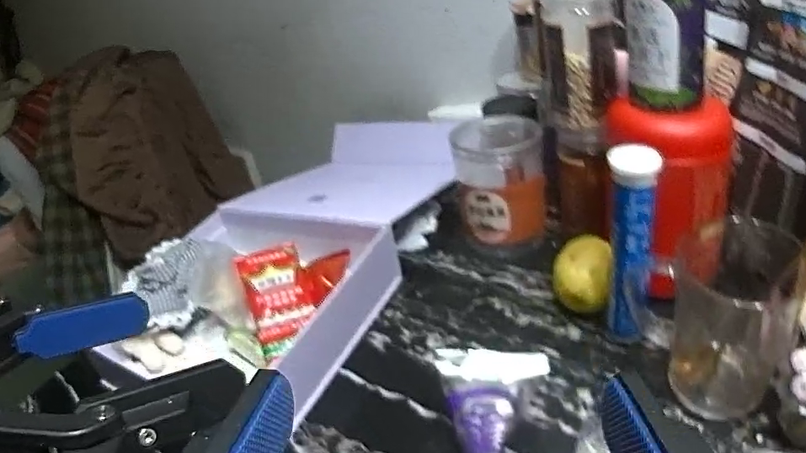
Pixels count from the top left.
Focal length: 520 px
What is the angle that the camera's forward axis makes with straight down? 60 deg
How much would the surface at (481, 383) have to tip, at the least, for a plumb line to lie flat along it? 86 deg
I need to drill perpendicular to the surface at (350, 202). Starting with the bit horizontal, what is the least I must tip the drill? 77 deg
